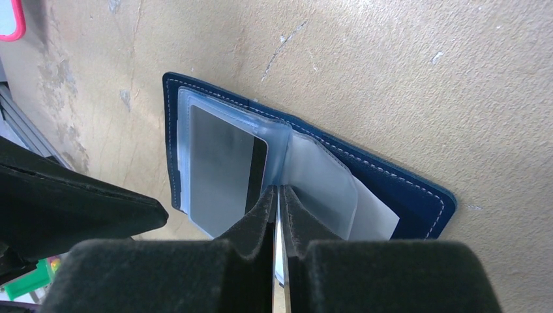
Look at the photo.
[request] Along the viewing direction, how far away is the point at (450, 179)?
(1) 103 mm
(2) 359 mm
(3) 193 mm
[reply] 1
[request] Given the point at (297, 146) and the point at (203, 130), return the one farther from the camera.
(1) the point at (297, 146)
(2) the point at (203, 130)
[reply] 2
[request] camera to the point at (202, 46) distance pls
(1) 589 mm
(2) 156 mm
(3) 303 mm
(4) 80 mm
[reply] 2
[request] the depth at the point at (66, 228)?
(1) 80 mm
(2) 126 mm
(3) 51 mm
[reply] 2
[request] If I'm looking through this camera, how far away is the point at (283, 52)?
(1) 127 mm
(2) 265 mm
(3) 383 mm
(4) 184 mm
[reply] 1
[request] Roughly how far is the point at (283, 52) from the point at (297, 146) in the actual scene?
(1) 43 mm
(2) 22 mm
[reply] 1
